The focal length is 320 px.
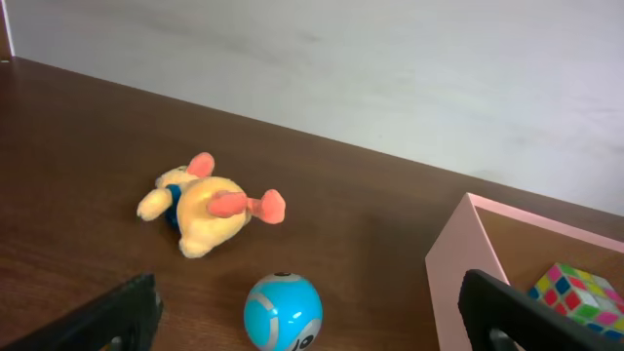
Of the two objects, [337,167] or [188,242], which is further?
[337,167]

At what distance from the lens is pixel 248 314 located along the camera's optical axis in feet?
0.734

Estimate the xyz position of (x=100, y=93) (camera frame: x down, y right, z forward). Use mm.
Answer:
(-141, -362, 532)

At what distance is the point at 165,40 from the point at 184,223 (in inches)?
15.93

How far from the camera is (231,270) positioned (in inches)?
11.69

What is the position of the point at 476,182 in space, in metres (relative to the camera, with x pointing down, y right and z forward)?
(0.013, 0.322, 0.625)

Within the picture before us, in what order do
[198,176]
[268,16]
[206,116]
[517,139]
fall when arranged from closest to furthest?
1. [198,176]
2. [268,16]
3. [206,116]
4. [517,139]

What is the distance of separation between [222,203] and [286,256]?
0.109 meters

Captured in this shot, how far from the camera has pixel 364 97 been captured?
57.8 cm

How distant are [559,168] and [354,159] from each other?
17.00 inches

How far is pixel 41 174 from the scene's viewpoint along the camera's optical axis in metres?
0.338

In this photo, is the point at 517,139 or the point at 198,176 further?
the point at 517,139

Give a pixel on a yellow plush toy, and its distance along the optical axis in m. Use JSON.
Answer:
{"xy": [210, 204], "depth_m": 0.256}

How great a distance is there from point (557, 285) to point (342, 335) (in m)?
0.244

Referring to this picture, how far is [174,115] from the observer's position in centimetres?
53.3

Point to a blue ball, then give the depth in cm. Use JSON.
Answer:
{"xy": [281, 311], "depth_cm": 21.3}

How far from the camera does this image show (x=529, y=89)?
0.561m

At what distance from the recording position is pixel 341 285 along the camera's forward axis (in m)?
0.317

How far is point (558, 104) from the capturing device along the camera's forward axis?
1.877 ft
